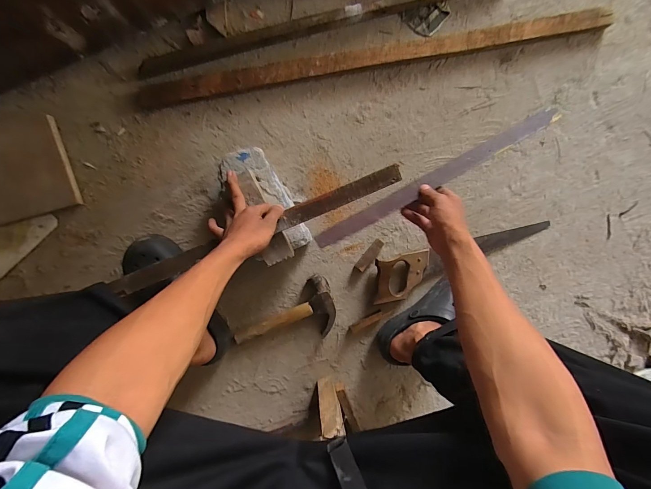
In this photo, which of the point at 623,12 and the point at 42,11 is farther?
the point at 623,12

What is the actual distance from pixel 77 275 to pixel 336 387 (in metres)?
0.574

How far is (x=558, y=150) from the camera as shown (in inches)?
26.63

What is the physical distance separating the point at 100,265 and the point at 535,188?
933mm

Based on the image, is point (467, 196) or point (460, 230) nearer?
point (460, 230)

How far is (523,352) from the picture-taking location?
0.973ft

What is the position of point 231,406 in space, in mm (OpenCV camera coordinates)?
(-200, 345, 668)

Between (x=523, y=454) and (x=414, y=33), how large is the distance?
729 millimetres

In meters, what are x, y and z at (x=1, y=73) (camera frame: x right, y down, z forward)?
(-0.619, -0.327, 0.608)

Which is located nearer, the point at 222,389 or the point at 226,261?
the point at 226,261

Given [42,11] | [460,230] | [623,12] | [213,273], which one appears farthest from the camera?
[623,12]

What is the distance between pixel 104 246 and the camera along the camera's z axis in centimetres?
63.6

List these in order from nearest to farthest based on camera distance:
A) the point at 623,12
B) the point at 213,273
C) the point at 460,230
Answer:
the point at 213,273, the point at 460,230, the point at 623,12

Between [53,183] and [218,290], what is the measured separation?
19.07 inches

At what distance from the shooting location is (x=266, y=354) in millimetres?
666

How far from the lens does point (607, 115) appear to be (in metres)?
0.678

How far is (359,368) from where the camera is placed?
2.227ft

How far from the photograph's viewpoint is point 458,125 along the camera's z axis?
66.4 cm

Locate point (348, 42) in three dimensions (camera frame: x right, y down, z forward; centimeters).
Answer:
(4.9, -42.6, 65.4)

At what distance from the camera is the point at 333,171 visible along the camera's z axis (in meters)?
0.659

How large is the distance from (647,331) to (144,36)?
4.092 ft

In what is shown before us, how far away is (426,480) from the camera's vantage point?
0.329 m

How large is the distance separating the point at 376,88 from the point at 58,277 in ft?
2.469
